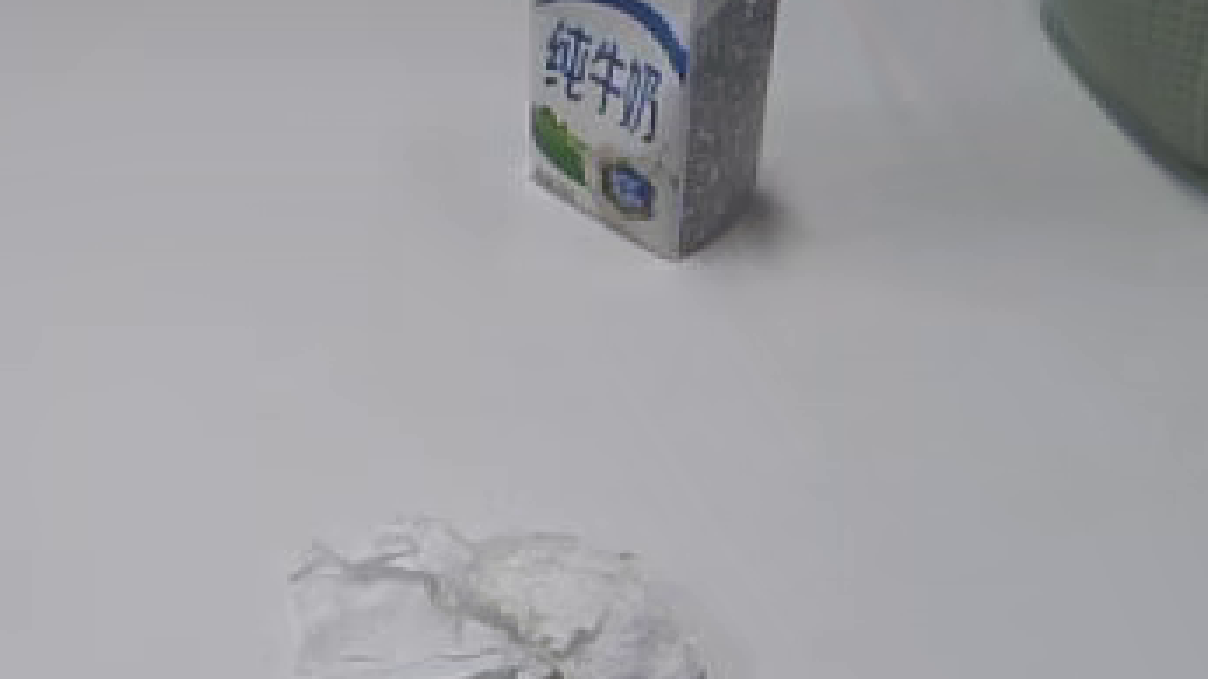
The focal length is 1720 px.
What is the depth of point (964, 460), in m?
0.455
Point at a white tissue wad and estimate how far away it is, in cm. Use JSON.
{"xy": [418, 617], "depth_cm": 43.5}
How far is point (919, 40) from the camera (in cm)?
59.2
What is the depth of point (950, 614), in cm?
42.1
